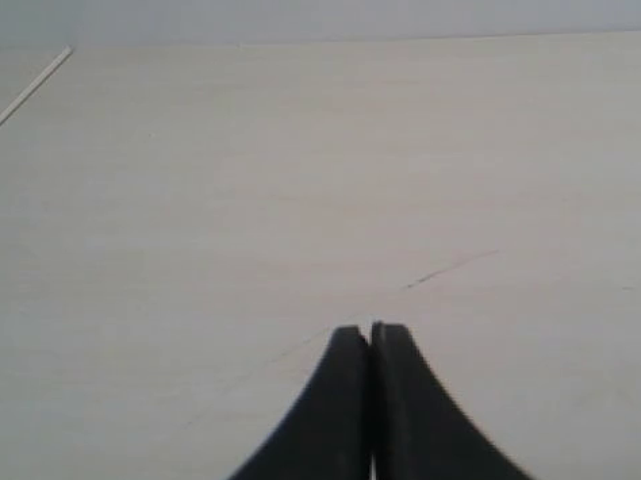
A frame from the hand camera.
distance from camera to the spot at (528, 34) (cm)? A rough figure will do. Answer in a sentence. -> In camera coordinates, the spot at (528, 34) has a depth of 64 centimeters.
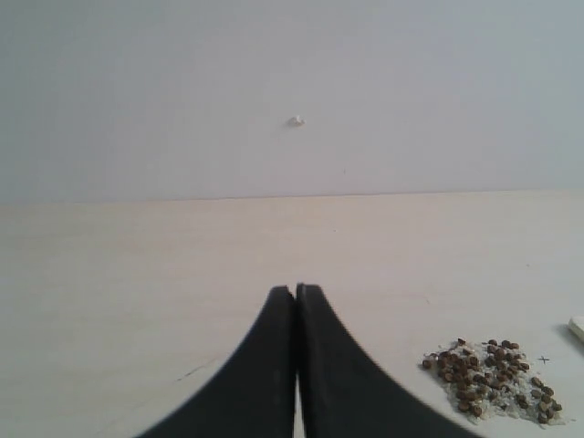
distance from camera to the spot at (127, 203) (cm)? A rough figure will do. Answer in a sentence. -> In camera coordinates, the spot at (127, 203) has a depth of 68 centimeters.
